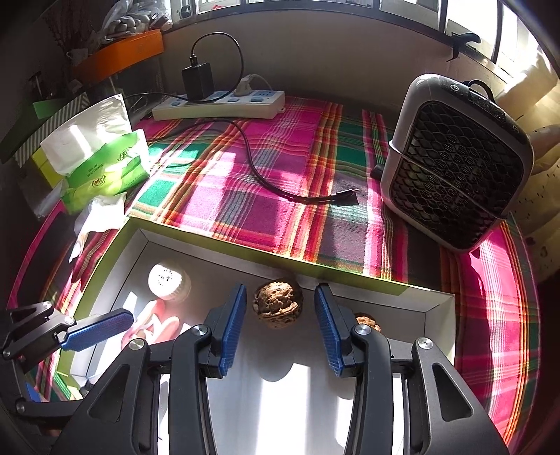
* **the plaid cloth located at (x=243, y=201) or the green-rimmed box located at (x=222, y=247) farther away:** the plaid cloth
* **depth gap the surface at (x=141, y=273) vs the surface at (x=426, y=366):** 4 inches
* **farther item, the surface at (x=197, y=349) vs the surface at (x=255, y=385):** the surface at (x=255, y=385)
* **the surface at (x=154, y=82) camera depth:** 16 inches
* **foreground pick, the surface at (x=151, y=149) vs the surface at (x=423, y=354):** the surface at (x=423, y=354)
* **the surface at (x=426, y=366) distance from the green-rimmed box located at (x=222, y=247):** 5 inches
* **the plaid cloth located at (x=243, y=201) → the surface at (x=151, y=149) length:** 8 inches
